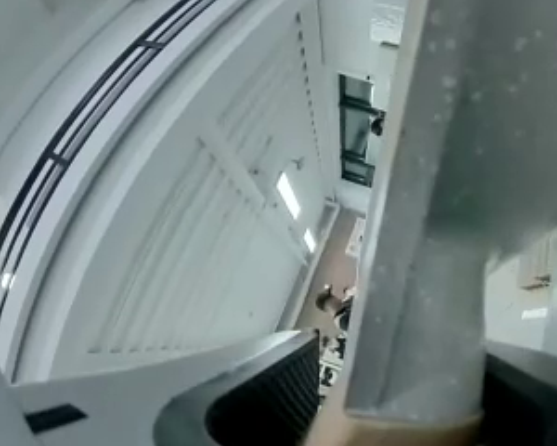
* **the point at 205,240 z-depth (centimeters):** 293.2
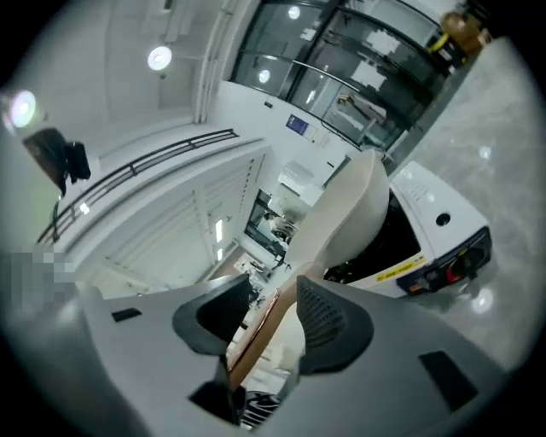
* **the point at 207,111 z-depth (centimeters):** 294.7
